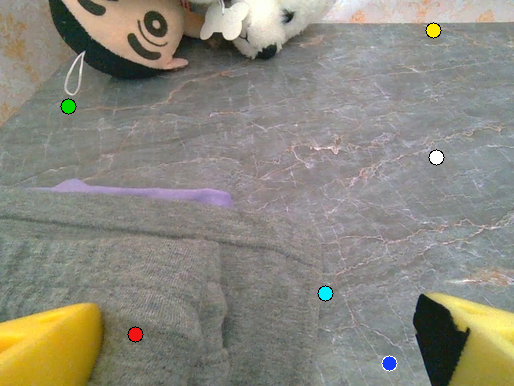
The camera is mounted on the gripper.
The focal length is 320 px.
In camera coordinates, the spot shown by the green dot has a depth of 29.8 cm.
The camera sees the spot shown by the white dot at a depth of 22.4 cm.
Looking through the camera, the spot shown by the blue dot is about 14.5 cm away.
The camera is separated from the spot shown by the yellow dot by 34.0 cm.
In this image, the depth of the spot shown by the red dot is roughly 9.6 cm.
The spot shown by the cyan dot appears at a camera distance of 16.8 cm.
